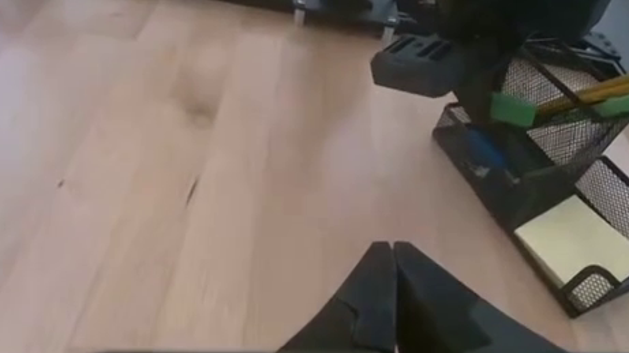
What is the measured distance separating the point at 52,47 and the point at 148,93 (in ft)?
0.34

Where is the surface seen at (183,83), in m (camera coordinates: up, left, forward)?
(0.084, 0.118, 0.418)

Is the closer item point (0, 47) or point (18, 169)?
point (18, 169)

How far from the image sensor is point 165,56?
0.44m

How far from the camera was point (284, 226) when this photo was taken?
327 millimetres

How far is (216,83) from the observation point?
42.5cm

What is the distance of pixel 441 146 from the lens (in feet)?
1.35

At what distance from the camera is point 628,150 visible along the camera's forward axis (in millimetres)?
463

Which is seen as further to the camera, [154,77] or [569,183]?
[154,77]

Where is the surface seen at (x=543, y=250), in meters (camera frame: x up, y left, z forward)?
(-0.058, -0.180, 0.332)

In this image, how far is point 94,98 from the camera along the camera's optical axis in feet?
1.27

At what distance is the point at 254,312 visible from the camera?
0.28 metres

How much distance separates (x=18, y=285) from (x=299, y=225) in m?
0.18

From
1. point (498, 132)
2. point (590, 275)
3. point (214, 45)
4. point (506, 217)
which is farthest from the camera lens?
point (214, 45)

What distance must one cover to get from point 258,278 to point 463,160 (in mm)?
214

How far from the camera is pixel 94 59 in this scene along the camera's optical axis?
1.382ft

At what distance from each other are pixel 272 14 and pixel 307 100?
15.6 centimetres

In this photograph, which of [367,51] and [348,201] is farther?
[367,51]

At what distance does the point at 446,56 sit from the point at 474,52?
22 mm

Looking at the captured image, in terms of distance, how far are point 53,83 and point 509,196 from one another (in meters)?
0.39

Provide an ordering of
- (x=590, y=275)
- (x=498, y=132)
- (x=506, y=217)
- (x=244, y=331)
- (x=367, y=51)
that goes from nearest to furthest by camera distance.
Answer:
(x=244, y=331), (x=590, y=275), (x=506, y=217), (x=498, y=132), (x=367, y=51)

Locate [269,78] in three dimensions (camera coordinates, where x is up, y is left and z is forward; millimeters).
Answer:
(96, 43, 445)

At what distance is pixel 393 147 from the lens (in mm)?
404
